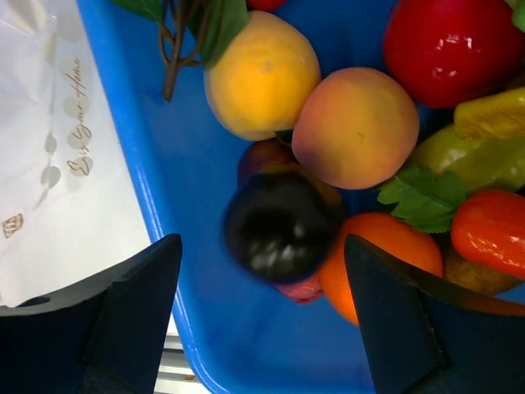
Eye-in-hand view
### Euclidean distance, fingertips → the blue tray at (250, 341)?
10.0 cm

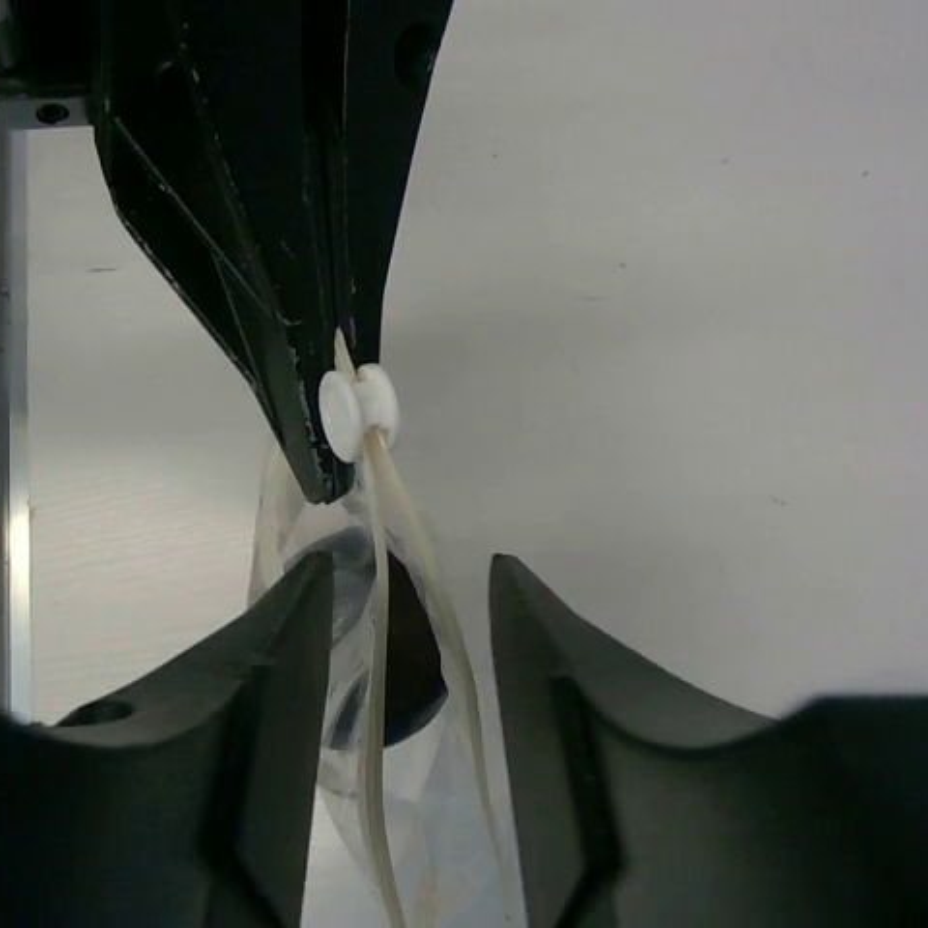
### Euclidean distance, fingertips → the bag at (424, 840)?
24.8 cm

